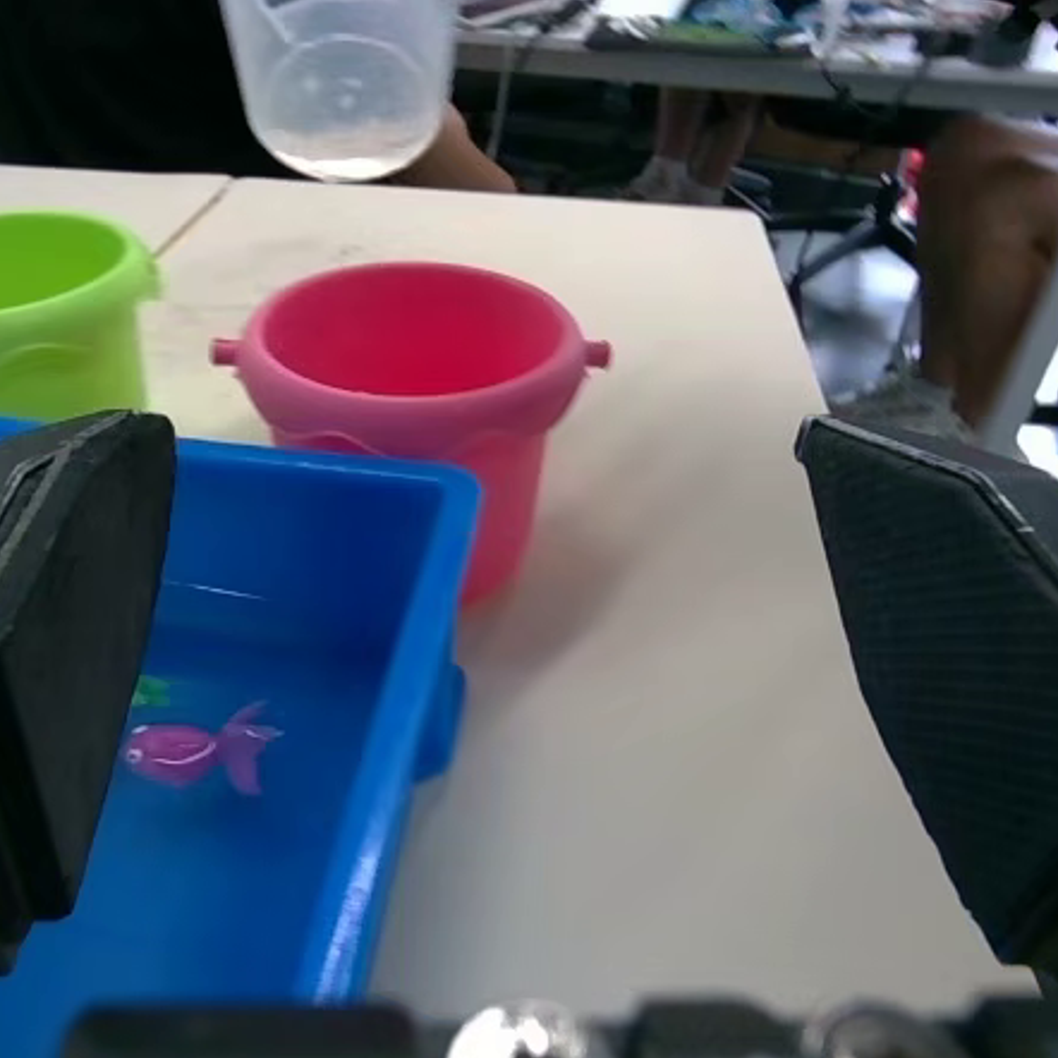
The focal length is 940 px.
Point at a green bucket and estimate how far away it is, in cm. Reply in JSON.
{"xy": [46, 324], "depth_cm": 32.3}
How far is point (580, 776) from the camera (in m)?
0.276
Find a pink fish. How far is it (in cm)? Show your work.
Position in the image: (175, 755)
Edges: (135, 772), (262, 747)
Apparent span = √((262 − 135)² + (772 − 747)²) = 129 px
True span ≈ 3.5 cm
Distance = focal length × true span ÷ apparent span = 940 × 3.5 ÷ 129 = 25.5 cm
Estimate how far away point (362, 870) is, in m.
0.172
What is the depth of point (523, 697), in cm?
30.0
